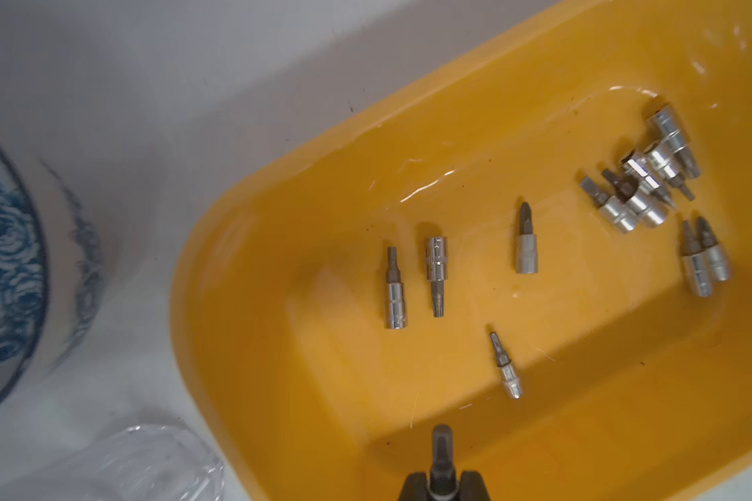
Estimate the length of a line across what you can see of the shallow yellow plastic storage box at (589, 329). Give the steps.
Physical size ≈ 17.3 cm
Endpoints: (445, 66), (683, 500)
Size in pixels = √((683 − 445)² + (500 − 66)²) = 495 px
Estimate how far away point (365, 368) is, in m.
0.181
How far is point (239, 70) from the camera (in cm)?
16.6
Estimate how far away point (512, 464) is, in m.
0.169
